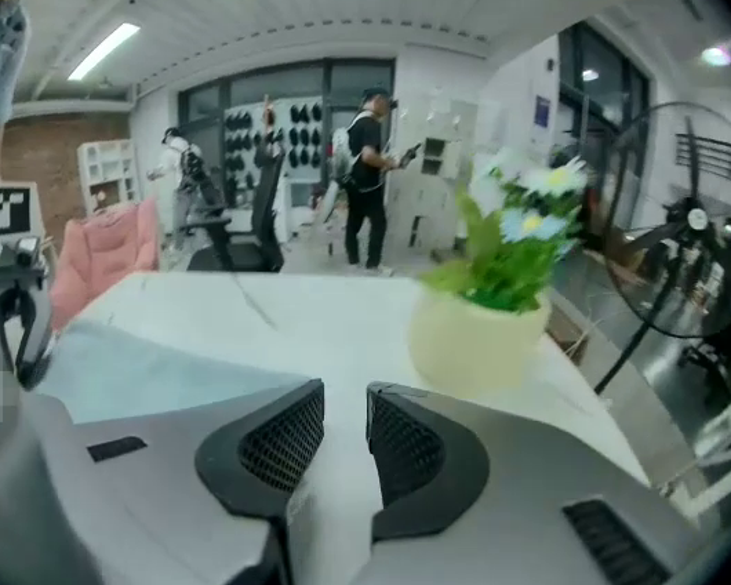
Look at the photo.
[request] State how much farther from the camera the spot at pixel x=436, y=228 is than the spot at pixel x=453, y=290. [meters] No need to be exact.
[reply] about 2.3 m
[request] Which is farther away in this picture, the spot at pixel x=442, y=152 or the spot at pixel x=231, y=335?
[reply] the spot at pixel x=442, y=152
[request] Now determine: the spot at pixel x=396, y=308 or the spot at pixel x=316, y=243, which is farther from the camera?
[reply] the spot at pixel x=316, y=243
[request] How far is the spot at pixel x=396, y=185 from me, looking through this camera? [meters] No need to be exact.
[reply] about 2.2 m
